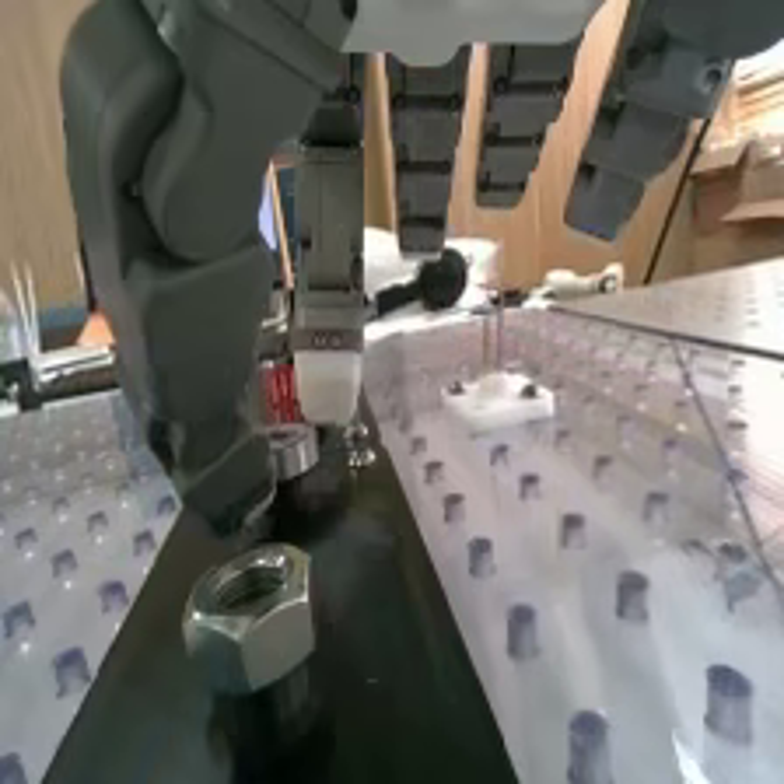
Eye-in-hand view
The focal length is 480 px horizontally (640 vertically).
If only the left half of the picture were blacked out, would the hex nut at <250, 617> be mostly blacked out too? Answer in JSON. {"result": "yes"}
Under the convention that brightness falls off with distance from the lens in a depth image, which object shows up more dimly, the hex nut at <250, 617> or the bearing at <295, 449>? Answer in JSON. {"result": "the bearing"}
